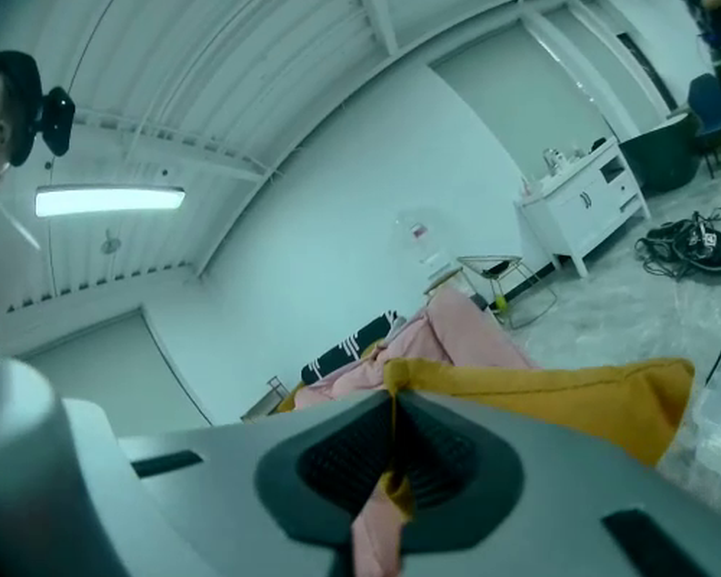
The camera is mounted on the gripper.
A string stretched from the spot at pixel (x=385, y=123) to the spot at pixel (x=532, y=253) would measure 1.93 meters.
The camera is separated from the spot at pixel (x=385, y=123) by 1.82 meters.
As far as I can tell, the spot at pixel (x=290, y=345) is 2.78 meters from the camera.
